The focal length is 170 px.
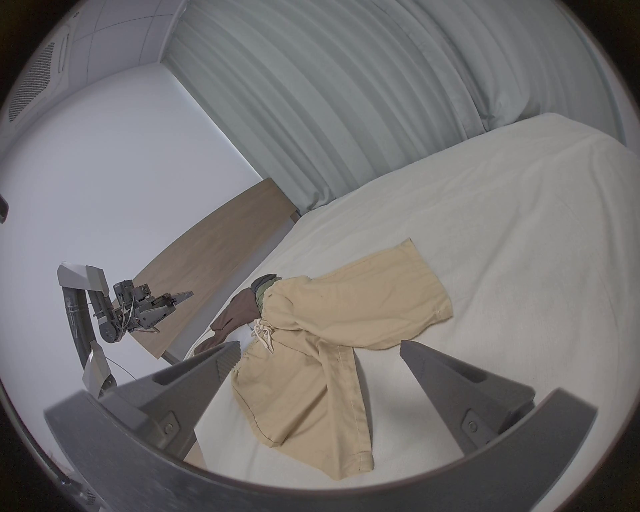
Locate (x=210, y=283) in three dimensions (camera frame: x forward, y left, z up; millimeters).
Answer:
(944, 661, -161)

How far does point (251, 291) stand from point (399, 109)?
1201 mm

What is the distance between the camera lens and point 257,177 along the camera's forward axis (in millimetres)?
1419

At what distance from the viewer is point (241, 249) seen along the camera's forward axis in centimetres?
113.7

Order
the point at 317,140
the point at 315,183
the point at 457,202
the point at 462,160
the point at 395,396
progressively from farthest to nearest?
the point at 315,183 → the point at 317,140 → the point at 462,160 → the point at 457,202 → the point at 395,396

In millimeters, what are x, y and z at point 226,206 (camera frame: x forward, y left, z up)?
(1136, 667, 366)

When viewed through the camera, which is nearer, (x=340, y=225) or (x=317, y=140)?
(x=340, y=225)

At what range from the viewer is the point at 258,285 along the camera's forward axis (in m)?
0.663

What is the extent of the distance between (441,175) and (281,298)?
0.698 m

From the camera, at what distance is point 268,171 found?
1.332m

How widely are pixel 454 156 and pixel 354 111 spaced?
624 mm

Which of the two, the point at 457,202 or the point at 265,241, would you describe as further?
the point at 265,241

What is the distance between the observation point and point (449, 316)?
0.599 feet

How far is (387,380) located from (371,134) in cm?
116.6

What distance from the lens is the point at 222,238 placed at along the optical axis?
1.066 m

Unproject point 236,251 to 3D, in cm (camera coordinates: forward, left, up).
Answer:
(110.6, 56.1, 3.8)

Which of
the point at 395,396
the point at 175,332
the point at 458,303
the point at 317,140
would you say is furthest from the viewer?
the point at 317,140

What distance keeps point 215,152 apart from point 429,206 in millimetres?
1576

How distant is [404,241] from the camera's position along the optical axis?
1.230 feet

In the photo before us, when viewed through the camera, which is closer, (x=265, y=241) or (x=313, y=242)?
(x=313, y=242)

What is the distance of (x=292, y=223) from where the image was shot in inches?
59.15

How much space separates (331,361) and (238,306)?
50.7 cm

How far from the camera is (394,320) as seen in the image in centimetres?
22.7
